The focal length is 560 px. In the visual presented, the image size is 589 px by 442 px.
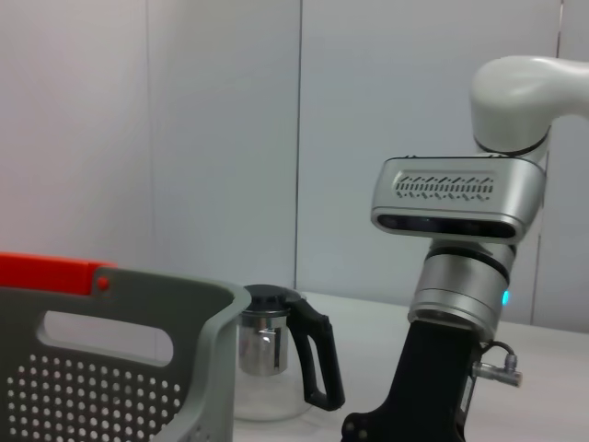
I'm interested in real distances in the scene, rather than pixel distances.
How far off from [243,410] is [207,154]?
0.32 meters

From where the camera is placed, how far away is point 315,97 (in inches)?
36.80

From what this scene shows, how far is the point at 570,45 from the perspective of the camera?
2.603 feet

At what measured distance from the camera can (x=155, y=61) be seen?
1.989ft

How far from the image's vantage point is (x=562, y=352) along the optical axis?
0.76 m

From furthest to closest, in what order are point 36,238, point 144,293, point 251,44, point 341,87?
point 341,87
point 251,44
point 36,238
point 144,293

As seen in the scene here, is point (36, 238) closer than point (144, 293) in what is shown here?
No

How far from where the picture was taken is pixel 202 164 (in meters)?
0.71

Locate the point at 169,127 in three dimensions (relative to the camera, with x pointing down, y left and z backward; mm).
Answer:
(-111, 135, -638)

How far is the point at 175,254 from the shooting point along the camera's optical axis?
673 mm

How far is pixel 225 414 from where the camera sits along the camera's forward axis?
31.4 cm

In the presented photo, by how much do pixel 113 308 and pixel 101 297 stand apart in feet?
0.04

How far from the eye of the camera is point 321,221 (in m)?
0.98

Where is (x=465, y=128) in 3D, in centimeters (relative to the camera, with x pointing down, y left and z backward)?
(-14.8, -27.0, -86.3)

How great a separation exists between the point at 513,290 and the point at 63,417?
0.70m

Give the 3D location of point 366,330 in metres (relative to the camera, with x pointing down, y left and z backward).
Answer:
(0.154, -0.114, -0.822)

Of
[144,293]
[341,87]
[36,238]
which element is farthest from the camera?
[341,87]

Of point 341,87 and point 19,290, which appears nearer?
point 19,290

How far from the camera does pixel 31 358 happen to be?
1.352 feet

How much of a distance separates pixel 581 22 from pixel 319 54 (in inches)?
14.94

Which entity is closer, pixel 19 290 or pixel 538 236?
pixel 19 290

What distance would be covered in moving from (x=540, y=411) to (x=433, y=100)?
47.7 centimetres

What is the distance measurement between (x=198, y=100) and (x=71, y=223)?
23.7cm
